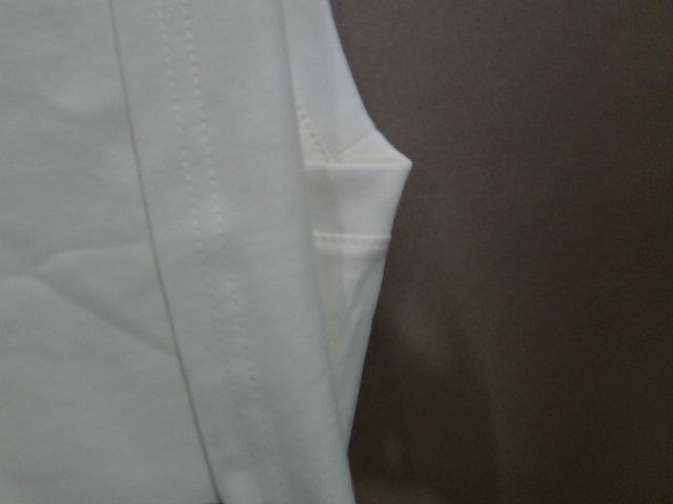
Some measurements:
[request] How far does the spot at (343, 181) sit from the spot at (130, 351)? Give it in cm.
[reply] 7.5 cm or so.
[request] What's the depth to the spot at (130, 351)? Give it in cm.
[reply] Its depth is about 13.1 cm.
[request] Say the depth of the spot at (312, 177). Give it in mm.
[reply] Roughly 136 mm.
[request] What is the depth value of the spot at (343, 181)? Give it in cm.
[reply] Approximately 13.8 cm.
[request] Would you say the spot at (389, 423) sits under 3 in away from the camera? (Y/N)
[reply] N
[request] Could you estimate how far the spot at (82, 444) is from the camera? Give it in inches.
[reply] Roughly 5.1 in from the viewpoint.
